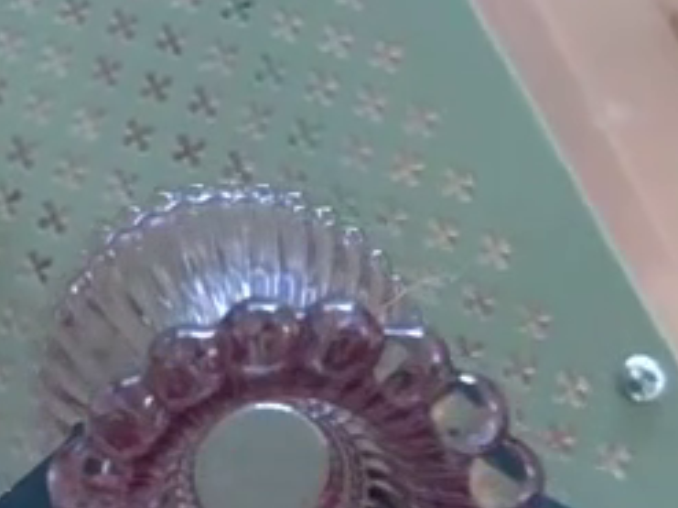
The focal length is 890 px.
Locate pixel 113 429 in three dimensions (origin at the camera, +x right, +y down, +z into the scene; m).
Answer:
(-0.018, 0.014, 0.068)

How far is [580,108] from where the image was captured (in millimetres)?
372

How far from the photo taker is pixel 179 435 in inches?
2.75

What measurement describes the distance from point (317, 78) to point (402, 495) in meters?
0.14

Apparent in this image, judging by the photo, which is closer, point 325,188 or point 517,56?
point 325,188

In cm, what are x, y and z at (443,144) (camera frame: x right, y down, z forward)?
(2.1, -2.3, 19.9)

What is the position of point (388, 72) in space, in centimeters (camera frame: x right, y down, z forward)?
(0.9, -3.9, 20.1)

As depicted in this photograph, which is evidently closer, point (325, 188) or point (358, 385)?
point (358, 385)

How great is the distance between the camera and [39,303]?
0.18 metres

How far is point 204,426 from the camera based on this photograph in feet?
0.23

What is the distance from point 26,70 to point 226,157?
0.157 feet

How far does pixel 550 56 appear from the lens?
0.38 m

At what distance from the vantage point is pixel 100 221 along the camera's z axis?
0.18m

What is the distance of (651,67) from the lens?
380mm

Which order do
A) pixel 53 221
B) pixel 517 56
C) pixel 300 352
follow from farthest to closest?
1. pixel 517 56
2. pixel 53 221
3. pixel 300 352

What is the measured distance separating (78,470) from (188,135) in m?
0.13

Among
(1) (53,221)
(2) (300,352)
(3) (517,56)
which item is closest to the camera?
(2) (300,352)

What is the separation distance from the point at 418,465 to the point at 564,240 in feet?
0.44

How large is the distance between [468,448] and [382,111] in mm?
136

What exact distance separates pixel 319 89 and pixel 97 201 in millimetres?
54

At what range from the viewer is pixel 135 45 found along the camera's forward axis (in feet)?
0.63

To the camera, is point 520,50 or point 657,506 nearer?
point 657,506

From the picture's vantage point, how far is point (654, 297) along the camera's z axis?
1.186ft
